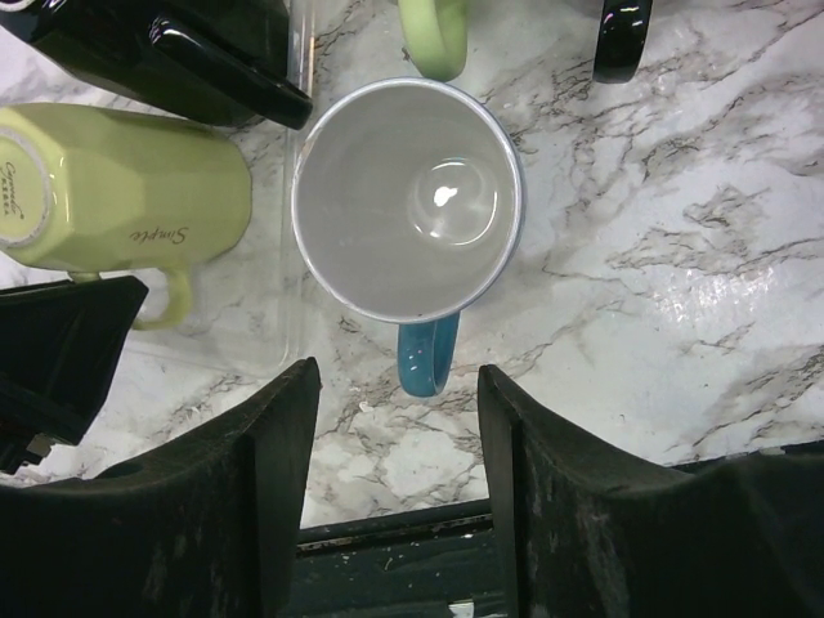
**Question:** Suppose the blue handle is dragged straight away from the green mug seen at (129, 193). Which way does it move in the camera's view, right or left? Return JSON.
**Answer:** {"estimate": "right"}

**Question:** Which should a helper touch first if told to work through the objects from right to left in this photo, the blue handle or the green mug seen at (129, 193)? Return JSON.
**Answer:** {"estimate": "the blue handle"}

